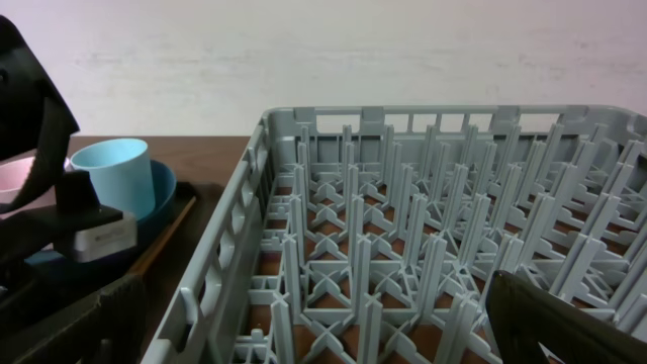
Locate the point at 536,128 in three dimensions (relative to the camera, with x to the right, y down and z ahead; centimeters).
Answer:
(31.8, -7.6, 47.9)

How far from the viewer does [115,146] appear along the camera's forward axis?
0.381 meters

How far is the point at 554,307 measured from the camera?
70 millimetres

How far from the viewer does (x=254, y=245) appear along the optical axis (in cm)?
32.5

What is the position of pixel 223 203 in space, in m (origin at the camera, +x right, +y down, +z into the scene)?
(-0.074, 0.018, 0.253)

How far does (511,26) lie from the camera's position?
50.8 cm

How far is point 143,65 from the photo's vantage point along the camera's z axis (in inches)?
22.24

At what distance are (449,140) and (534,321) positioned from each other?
0.414m

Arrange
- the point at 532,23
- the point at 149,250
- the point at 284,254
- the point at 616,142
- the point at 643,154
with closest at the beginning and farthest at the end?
1. the point at 284,254
2. the point at 149,250
3. the point at 643,154
4. the point at 616,142
5. the point at 532,23

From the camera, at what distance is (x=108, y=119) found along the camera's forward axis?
0.619 m

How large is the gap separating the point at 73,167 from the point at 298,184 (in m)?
0.230

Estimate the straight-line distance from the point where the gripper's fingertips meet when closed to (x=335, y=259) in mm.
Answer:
251

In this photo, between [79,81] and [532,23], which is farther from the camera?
[79,81]

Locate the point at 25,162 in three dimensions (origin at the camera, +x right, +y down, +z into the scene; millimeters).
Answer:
(-308, -19, 340)

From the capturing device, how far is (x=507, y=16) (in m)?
0.501

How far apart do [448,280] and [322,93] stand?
387 mm

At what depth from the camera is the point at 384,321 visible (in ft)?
0.864

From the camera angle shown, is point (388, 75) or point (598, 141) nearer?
point (598, 141)

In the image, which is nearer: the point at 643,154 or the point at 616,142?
the point at 643,154

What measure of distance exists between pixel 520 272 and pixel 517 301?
0.879 ft

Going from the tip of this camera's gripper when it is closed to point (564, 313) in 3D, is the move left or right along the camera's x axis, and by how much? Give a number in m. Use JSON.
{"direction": "right", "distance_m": 0.051}

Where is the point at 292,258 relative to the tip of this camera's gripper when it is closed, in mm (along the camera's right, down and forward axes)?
(-21, 25, 159)

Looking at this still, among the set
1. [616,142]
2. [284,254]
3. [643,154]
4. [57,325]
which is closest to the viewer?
[57,325]

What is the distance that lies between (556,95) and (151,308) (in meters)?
0.672

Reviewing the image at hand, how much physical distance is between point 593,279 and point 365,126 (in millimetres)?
296

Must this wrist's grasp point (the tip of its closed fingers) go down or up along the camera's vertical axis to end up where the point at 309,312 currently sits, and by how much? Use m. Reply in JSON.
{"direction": "down", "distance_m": 0.074}

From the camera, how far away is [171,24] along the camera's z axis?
531mm
